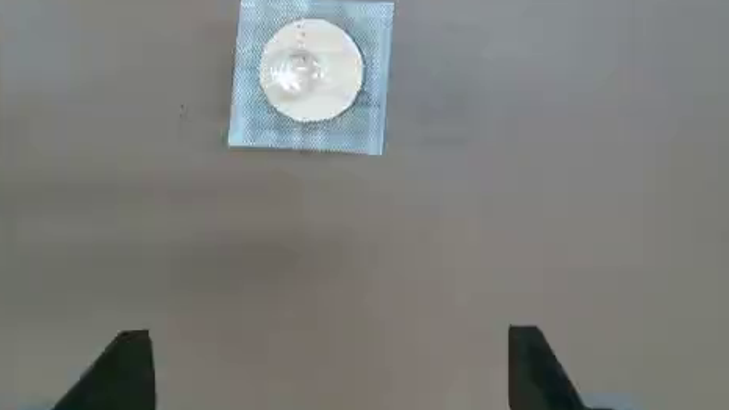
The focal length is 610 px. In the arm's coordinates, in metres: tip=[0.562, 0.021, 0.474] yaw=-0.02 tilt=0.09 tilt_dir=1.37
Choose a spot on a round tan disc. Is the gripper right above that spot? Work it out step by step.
Round tan disc: at (310, 63)
Spot straight below the gripper: (356, 158)
Error right in the picture ≈ -0.035 m
Error up in the picture ≈ 0.089 m
Picture right, in the arm's axes = (cos(yaw), sin(yaw)) = (cos(-0.02), sin(-0.02)) = (1.000, -0.020)
Picture up, in the arm's axes = (-sin(yaw), cos(yaw)) = (0.020, 1.000)
Move = error right × picture right + error up × picture up = -0.035 × (1.000, -0.020) + 0.089 × (0.020, 1.000) = (-0.033, 0.090) m
Goal = tip + move = (0.562, 0.021) + (-0.033, 0.090) = (0.529, 0.111) m
Distance to move = √((-0.033)² + 0.090²) = 0.096 m
Lined up (within 0.02 m)? 0.096 ≥ 0.02, so no
